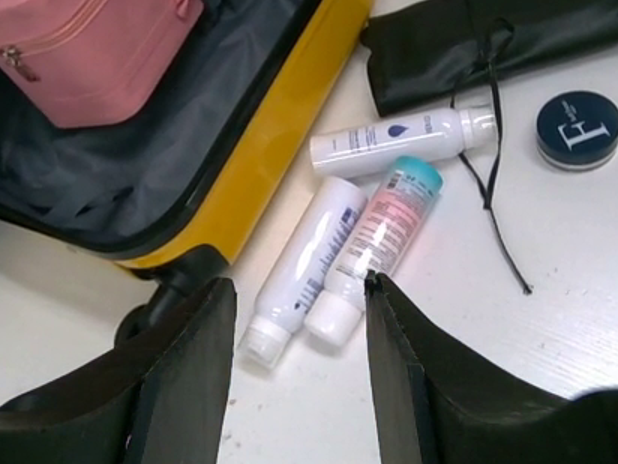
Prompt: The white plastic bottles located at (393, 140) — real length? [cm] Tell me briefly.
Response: 16 centimeters end to end.

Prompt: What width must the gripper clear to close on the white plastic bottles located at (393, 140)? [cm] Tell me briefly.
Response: Approximately 3 centimeters.

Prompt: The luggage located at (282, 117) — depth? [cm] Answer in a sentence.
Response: I'd say 51 centimeters.

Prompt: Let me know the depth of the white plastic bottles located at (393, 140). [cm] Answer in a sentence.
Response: I'd say 50 centimeters.

